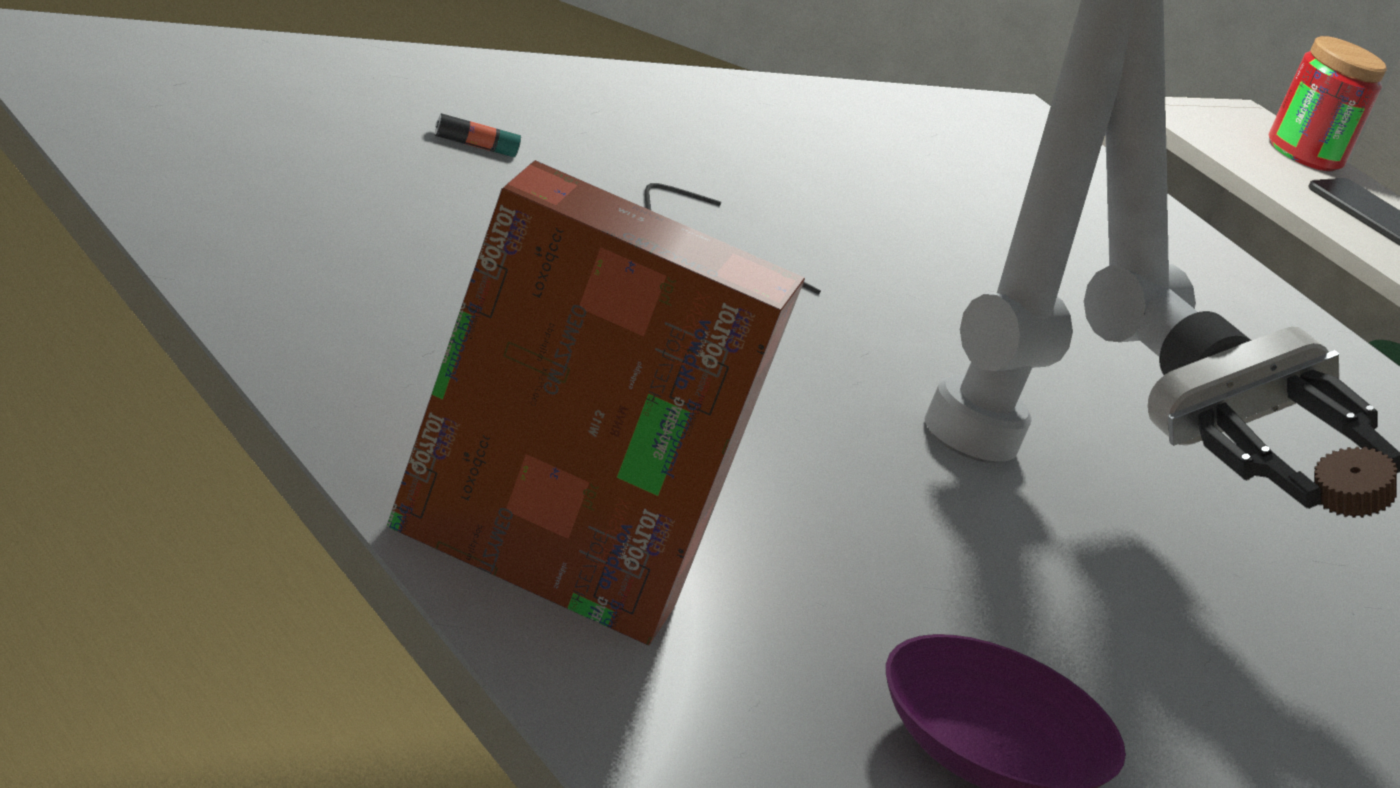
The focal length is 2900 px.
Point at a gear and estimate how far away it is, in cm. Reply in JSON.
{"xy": [1356, 482], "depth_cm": 183.6}
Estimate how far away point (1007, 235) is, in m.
2.48
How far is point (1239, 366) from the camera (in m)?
1.94
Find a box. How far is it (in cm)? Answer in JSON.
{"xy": [592, 399], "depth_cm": 162.6}
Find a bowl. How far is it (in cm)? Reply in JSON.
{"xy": [1001, 715], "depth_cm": 172.8}
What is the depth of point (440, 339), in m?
1.93
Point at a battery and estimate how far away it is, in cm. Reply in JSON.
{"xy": [477, 135], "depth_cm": 223.9}
